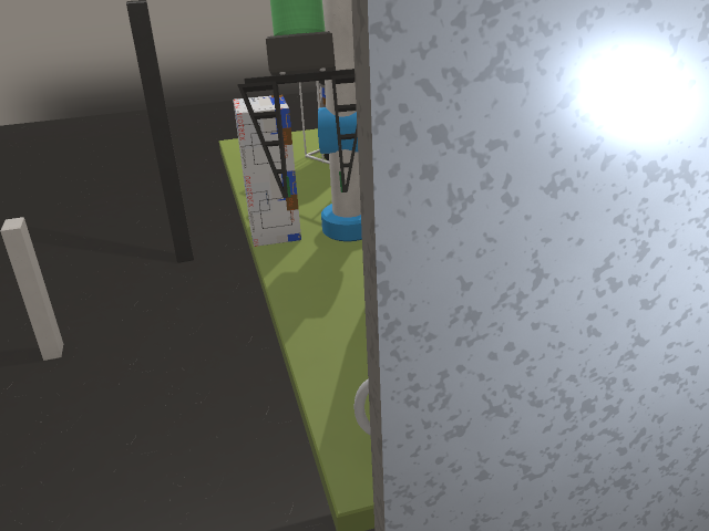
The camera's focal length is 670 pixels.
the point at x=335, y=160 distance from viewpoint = 102 cm
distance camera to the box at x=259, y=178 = 101 cm
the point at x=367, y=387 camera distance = 61 cm
